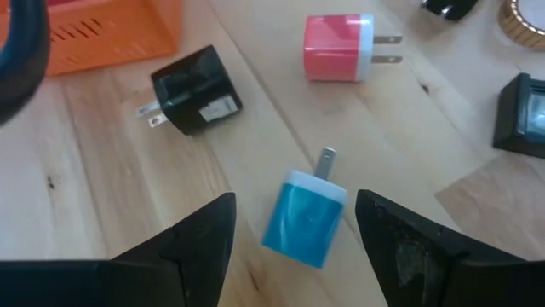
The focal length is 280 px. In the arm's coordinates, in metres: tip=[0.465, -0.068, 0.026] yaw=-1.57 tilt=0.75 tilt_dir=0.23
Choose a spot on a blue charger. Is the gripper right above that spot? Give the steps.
Blue charger: pixel (304, 216)
Where the gripper would land: (300, 206)
Error right in the image ≈ 0.002 m
Error up in the image ≈ -0.004 m
Image right, in the arm's axes = (cos(yaw), sin(yaw)) = (cos(-1.57), sin(-1.57)) = (0.001, -1.000)
Image up, in the arm's axes = (-sin(yaw), cos(yaw)) = (1.000, 0.001)
Move = error right · image right + error up · image up = 0.002 · (0.001, -1.000) + (-0.004) · (1.000, 0.001) = (-0.004, -0.002) m
New position = tip + move = (0.465, -0.068) + (-0.004, -0.002) = (0.461, -0.070) m
Distance to move = √((-0.004)² + (-0.002)²) = 0.004 m
Lined up (within 0.02 m)? 0.004 < 0.02, so yes
